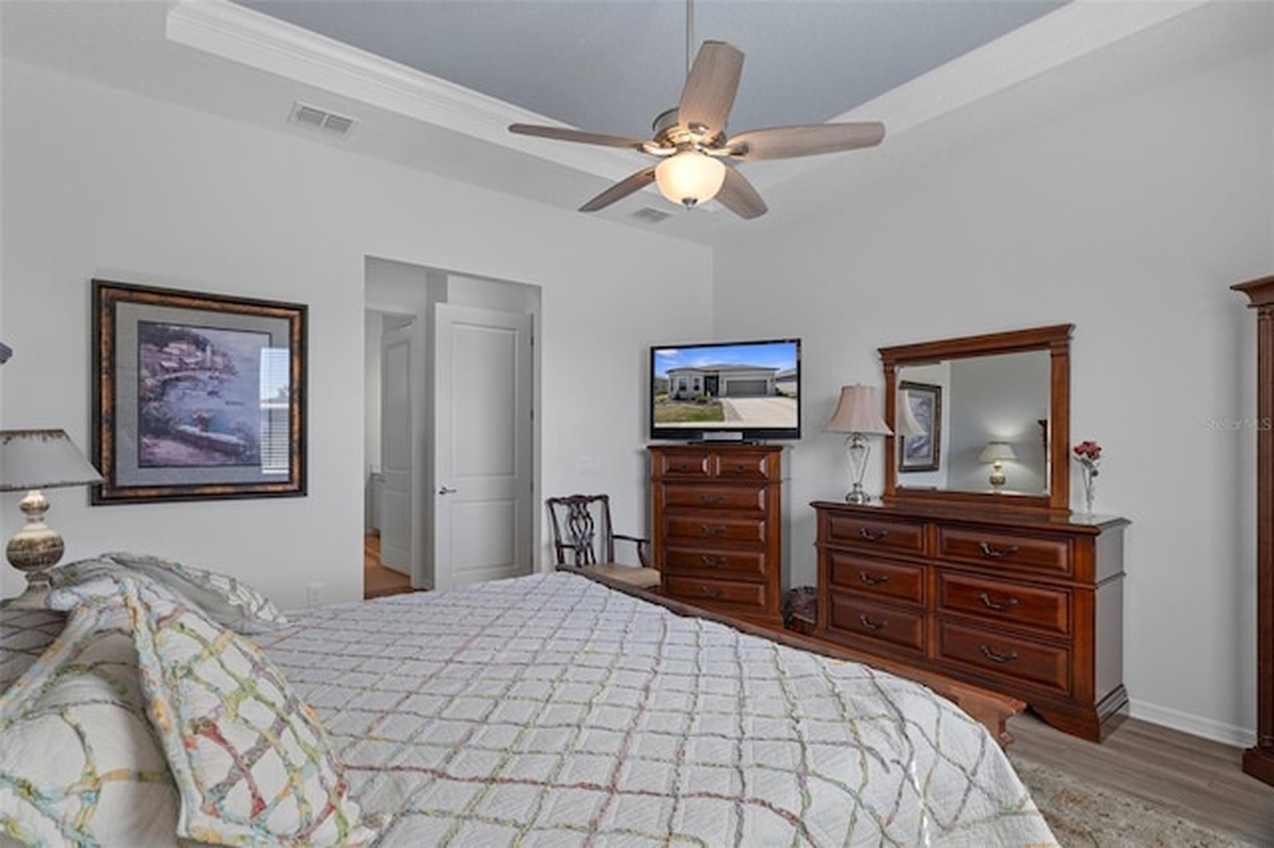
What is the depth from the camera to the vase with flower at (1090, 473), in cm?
326.0
